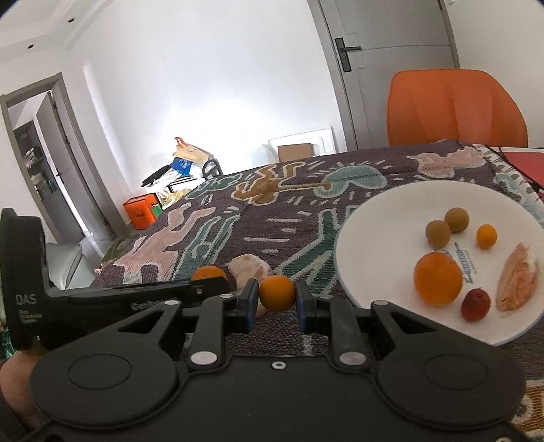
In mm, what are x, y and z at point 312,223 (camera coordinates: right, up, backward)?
(42, 2, -317)

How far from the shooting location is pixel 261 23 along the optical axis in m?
1.291

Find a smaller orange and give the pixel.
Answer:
(277,292)

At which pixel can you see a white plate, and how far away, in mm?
[381,218], 247 mm

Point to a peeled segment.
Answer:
[517, 279]

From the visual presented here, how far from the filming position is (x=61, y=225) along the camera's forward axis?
98.81 inches

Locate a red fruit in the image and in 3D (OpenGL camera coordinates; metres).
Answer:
(476, 304), at (0.139, -0.057, -0.132)

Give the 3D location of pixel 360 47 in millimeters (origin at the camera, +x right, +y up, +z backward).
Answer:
(506, 1101, -1236)

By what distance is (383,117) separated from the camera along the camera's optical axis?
146.1cm

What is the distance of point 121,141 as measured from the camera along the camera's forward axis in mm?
2104

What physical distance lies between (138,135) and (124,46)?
0.905 meters

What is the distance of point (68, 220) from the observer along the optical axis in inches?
104.29

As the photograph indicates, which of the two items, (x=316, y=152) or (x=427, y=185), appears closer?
(x=427, y=185)

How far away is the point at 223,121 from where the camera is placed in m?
1.778

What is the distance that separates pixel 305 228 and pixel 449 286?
19.1 cm

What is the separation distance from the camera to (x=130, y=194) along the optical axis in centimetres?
246.2

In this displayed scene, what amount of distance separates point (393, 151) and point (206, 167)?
1619 millimetres

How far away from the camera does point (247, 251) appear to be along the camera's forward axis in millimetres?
309

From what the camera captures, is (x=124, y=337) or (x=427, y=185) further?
(x=427, y=185)

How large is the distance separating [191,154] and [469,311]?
1985mm

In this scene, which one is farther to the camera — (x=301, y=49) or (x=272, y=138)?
(x=272, y=138)
